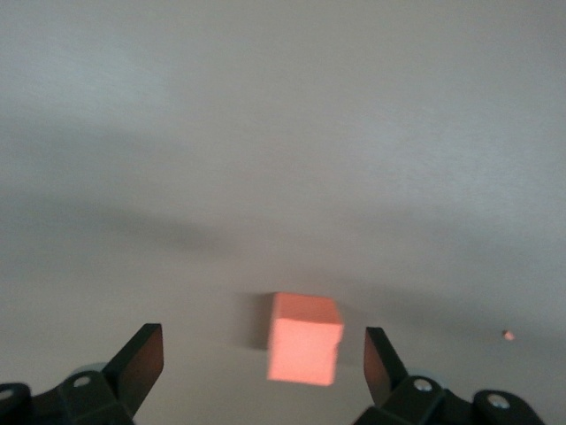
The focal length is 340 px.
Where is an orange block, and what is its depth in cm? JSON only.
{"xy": [307, 325], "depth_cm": 30.7}
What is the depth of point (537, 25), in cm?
32.0
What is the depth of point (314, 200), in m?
0.344
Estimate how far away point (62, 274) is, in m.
0.349
